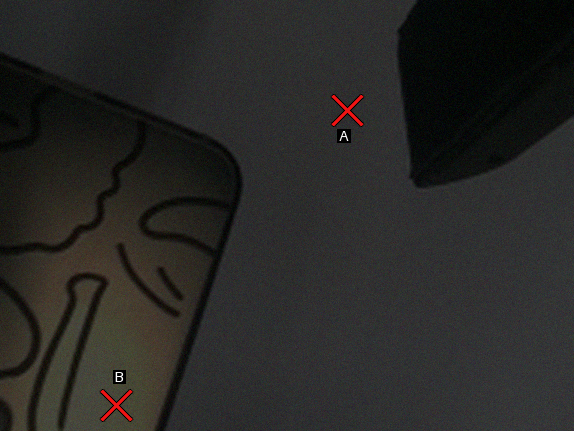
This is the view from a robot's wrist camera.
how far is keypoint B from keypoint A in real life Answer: 11.3 centimeters
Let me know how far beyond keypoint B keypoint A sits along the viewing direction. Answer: 7.9 centimeters
